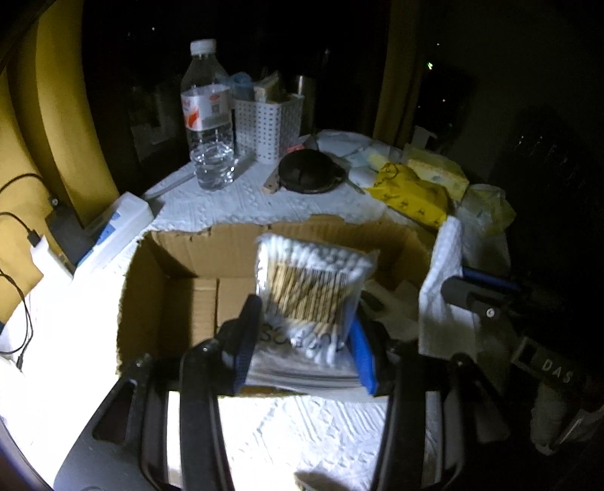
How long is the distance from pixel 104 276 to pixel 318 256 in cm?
26.9

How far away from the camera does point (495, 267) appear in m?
0.287

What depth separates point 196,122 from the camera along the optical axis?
0.801 ft

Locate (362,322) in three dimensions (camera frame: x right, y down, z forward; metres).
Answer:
(0.027, 0.034, 0.095)

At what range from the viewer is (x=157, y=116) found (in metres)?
0.438

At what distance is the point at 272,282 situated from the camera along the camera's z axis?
0.112 metres

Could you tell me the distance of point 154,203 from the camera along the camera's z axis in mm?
303

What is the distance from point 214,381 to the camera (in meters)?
0.064

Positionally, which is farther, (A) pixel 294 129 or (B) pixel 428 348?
(A) pixel 294 129

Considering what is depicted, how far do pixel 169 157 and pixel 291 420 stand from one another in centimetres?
48.0

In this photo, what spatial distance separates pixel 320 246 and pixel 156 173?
1.263 feet

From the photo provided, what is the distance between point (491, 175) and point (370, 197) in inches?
78.54

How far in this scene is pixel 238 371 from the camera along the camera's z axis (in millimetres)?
72

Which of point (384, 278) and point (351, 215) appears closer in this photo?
point (384, 278)

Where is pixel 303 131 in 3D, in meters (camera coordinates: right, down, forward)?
(0.008, -0.239, 0.452)

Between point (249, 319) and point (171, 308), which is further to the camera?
point (171, 308)

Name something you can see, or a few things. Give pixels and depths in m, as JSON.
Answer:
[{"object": "cardboard box", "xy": [162, 301], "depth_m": 0.195}, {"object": "cotton swab bag", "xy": [309, 291], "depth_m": 0.108}]

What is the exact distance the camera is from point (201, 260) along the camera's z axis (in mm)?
207
